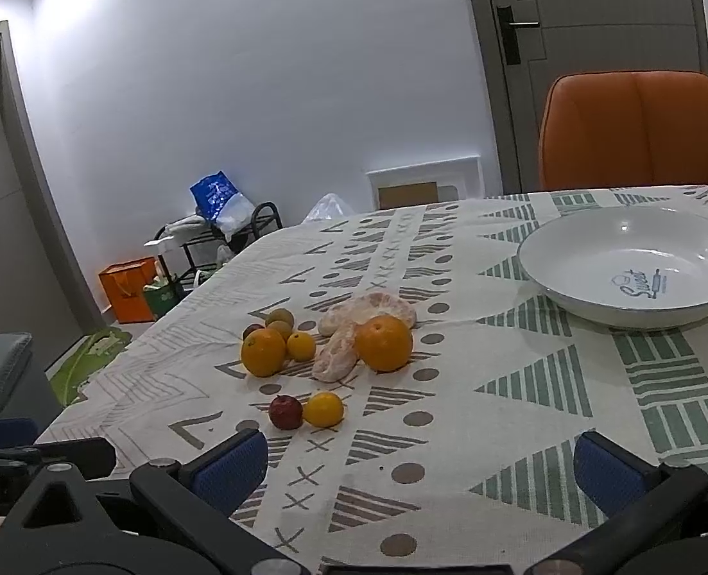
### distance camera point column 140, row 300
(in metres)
About 2.547 metres.

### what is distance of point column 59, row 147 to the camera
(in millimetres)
About 2423 millimetres.

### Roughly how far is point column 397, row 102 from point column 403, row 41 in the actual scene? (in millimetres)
About 254 millimetres.

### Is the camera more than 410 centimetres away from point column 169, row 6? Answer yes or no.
No.

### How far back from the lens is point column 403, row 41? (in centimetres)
About 167.8 centimetres.

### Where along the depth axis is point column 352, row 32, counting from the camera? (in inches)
About 67.6 inches.

